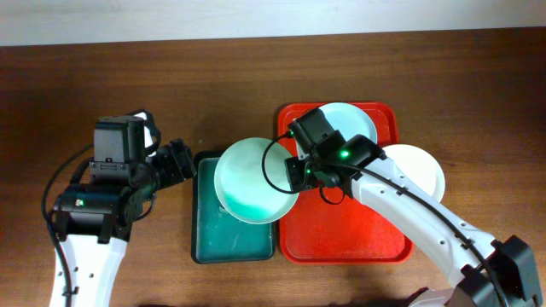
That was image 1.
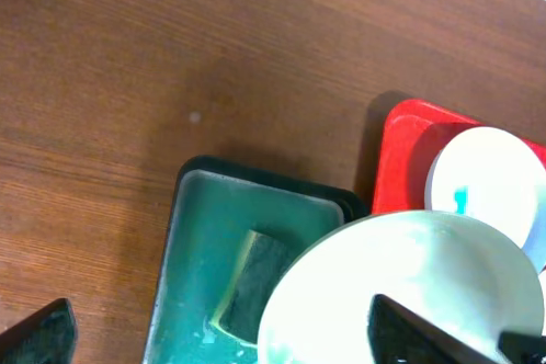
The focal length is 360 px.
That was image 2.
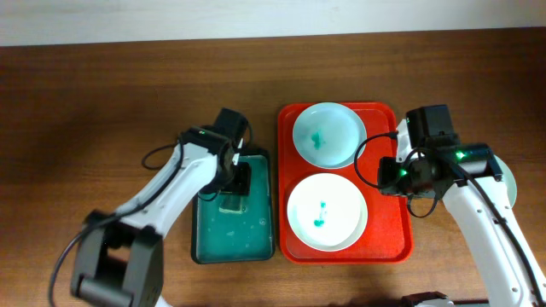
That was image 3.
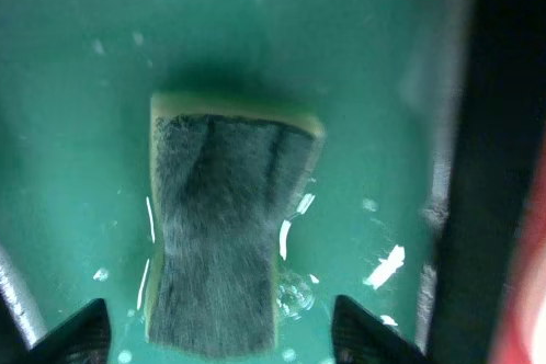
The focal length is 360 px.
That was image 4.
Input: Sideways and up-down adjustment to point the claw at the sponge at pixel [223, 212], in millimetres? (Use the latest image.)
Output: 1 millimetre to the right, then 15 millimetres up.
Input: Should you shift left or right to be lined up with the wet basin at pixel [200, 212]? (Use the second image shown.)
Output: Left.
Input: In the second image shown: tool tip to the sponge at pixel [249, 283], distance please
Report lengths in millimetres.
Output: About 241 millimetres.
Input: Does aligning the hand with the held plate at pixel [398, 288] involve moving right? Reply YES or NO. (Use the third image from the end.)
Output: YES.
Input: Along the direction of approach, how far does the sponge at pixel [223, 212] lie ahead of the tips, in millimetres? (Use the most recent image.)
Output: About 30 millimetres.
